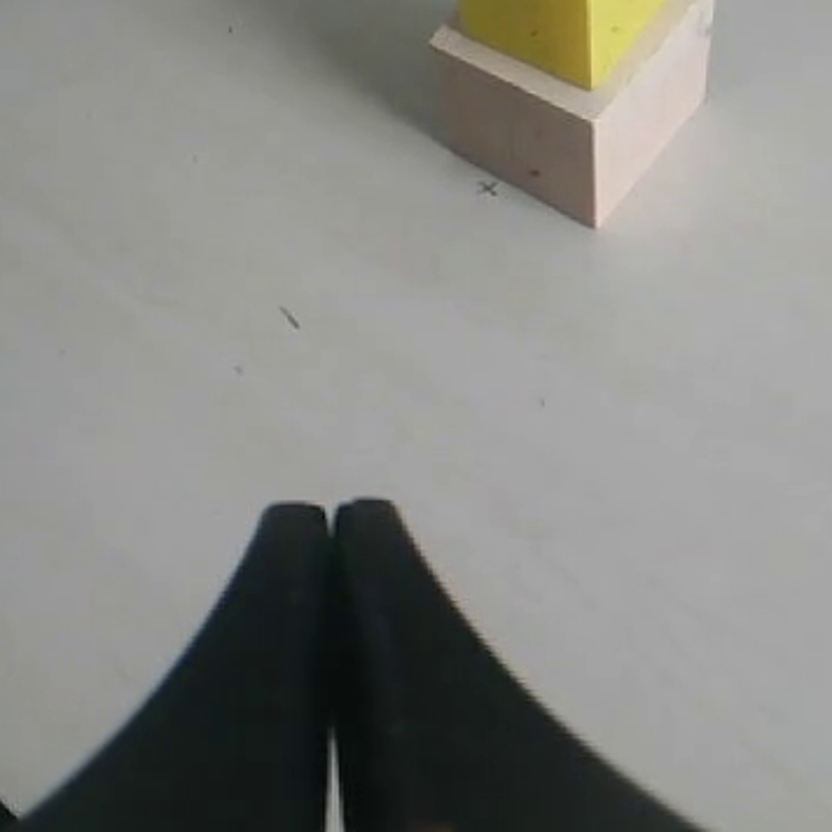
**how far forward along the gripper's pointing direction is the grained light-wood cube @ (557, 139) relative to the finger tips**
13.5 inches

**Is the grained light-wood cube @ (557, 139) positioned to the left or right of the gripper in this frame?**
right

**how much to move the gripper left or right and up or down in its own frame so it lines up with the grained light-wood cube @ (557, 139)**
right 3.8 inches, down 1.5 inches

